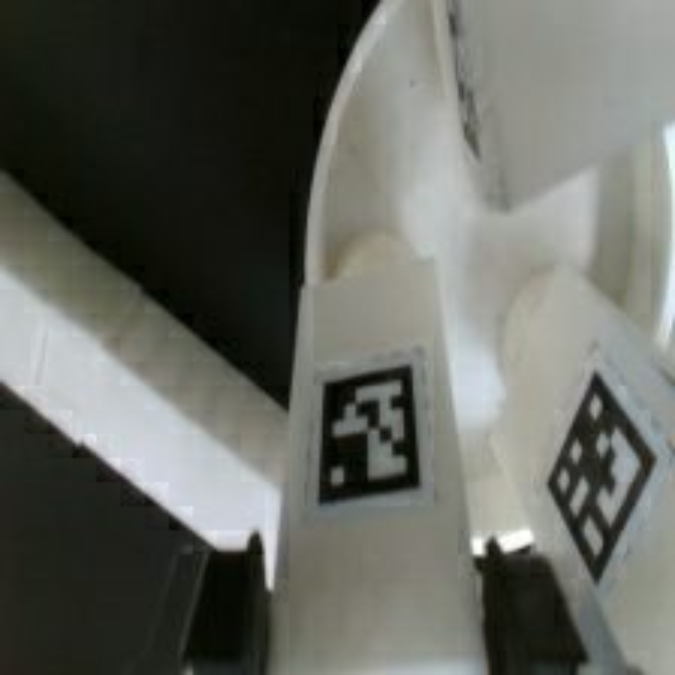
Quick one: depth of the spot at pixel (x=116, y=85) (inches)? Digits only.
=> 6.2
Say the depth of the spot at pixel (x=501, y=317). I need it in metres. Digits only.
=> 0.156
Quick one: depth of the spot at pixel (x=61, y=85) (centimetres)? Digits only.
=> 16.0
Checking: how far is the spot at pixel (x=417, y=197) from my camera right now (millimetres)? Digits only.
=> 150
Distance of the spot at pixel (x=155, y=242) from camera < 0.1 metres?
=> No.
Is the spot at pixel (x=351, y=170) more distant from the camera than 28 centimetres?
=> No.
